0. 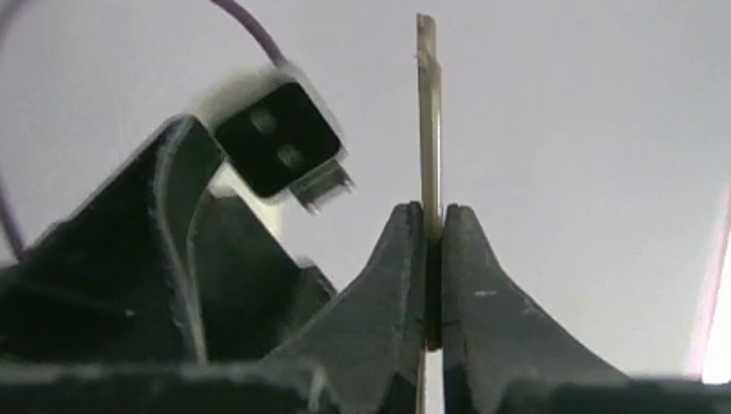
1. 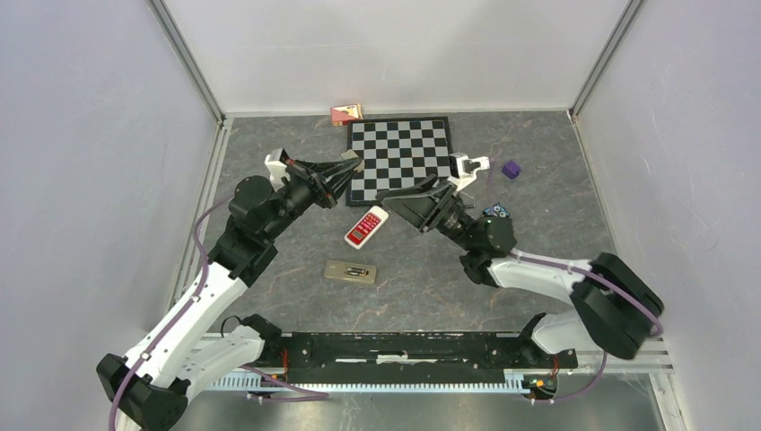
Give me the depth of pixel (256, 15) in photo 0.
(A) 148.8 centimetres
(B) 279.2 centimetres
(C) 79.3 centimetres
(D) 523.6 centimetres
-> (C)
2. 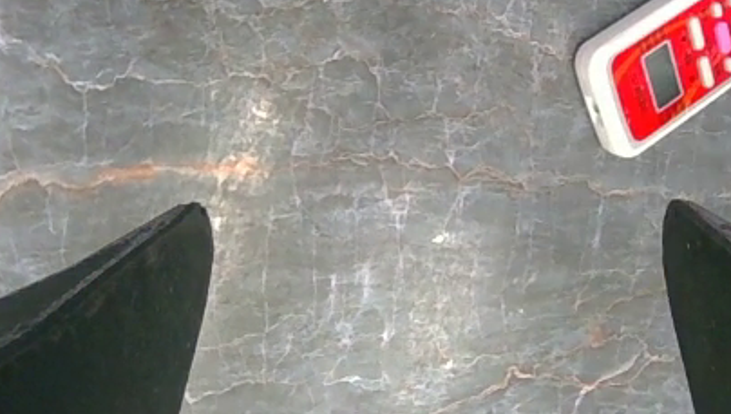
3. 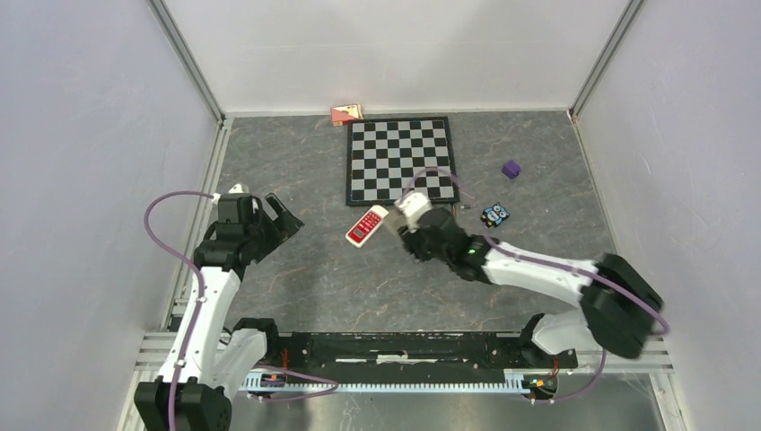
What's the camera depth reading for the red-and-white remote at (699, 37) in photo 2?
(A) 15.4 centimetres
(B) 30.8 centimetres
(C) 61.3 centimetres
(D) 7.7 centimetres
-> (B)
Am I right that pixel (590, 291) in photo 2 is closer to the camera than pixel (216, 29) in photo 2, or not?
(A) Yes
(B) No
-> (B)
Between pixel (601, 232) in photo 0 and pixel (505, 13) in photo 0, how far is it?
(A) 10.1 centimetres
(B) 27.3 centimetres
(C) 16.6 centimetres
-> (B)
